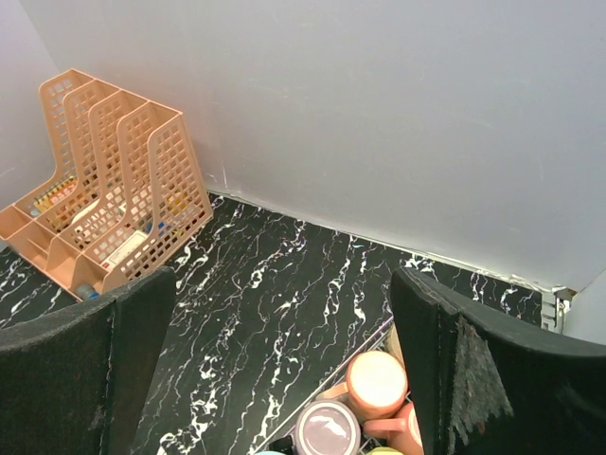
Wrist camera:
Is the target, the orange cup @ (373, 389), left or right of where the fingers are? Right.
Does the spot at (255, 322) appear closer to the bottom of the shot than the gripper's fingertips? Yes.
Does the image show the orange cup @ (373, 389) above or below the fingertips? Below.
